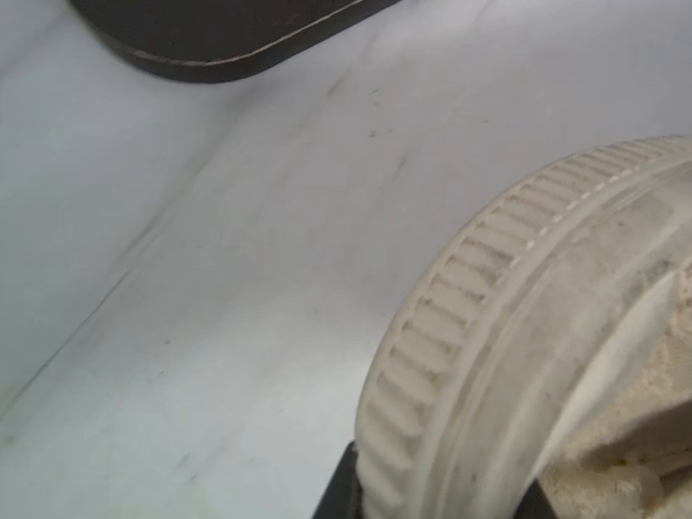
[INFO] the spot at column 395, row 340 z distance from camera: 7.6 cm
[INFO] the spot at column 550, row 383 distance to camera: 6.0 cm
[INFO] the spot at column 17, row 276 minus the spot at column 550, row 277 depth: 13.7 cm
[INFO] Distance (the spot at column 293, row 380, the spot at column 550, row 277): 15.7 cm
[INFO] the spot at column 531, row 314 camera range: 6.3 cm
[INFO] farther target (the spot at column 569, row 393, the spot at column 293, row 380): The spot at column 293, row 380
